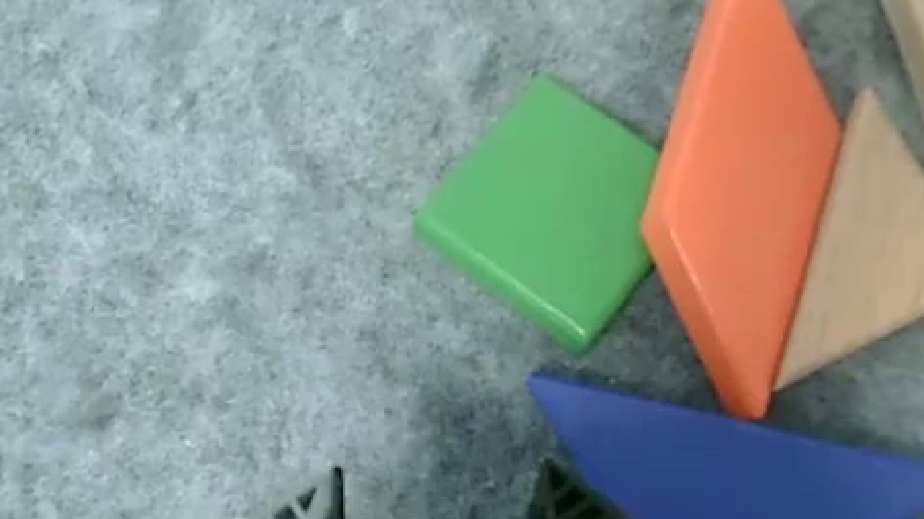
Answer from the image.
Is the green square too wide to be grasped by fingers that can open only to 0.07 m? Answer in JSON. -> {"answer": false}
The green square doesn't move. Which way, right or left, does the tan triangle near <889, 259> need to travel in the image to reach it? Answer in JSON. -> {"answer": "left"}
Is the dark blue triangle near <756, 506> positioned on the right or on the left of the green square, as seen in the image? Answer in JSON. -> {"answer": "right"}
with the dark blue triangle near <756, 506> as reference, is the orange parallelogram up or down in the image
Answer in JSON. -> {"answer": "up"}
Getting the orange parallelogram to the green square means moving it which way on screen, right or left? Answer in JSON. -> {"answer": "left"}
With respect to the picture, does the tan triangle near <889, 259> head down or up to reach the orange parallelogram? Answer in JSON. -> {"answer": "up"}
